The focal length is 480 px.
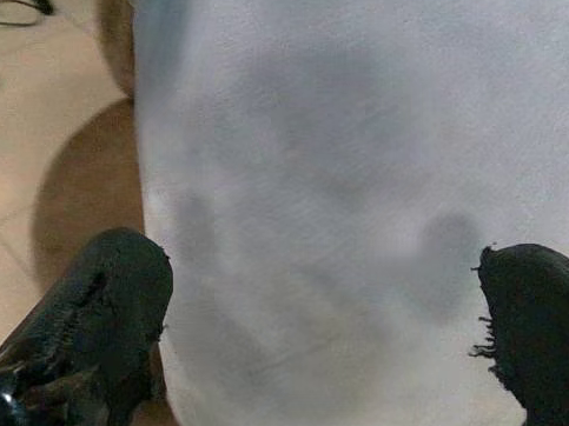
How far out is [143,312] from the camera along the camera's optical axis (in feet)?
0.28

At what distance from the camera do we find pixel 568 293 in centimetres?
7.5

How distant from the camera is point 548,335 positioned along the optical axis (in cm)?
7.8

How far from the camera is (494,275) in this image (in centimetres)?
9.9

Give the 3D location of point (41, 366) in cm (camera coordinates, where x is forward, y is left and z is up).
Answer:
(6.0, 3.0, -1.9)

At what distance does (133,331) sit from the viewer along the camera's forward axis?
0.08 metres

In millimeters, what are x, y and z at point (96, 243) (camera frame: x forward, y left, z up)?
(89, 35, -6)

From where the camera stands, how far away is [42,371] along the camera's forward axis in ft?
0.20

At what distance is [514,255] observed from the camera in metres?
0.10

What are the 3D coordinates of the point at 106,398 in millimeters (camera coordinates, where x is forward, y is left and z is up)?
(69, 26, -27)

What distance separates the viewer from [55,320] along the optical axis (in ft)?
0.22

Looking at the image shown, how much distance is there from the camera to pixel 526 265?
0.292ft
